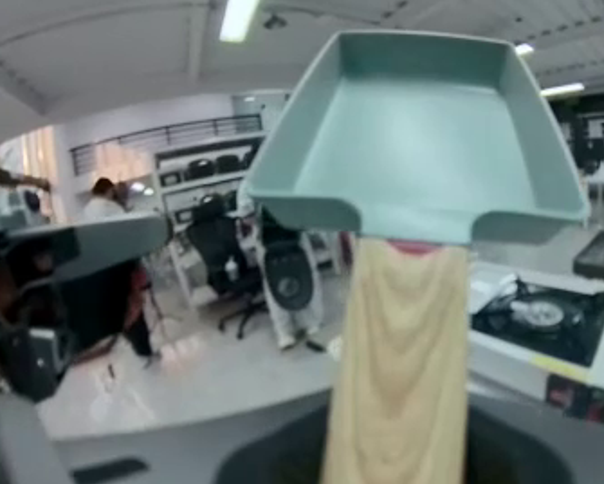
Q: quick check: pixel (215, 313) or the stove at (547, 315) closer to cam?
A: the stove at (547, 315)
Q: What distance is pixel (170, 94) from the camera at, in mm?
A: about 3557 millimetres
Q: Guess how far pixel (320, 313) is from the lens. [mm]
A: about 2296 millimetres
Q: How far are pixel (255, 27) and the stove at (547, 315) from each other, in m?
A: about 3.615 metres
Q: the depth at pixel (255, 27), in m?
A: about 2.729 metres
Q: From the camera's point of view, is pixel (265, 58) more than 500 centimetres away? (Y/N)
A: N
